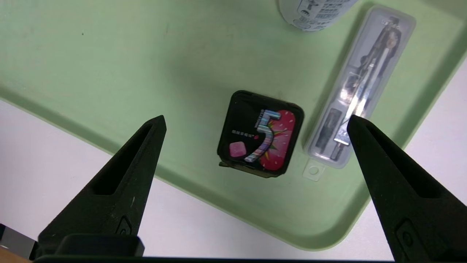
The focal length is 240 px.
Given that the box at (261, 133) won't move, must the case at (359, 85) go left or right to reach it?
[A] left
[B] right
A
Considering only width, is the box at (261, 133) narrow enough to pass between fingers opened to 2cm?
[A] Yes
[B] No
B
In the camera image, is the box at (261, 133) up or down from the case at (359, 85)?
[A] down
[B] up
A
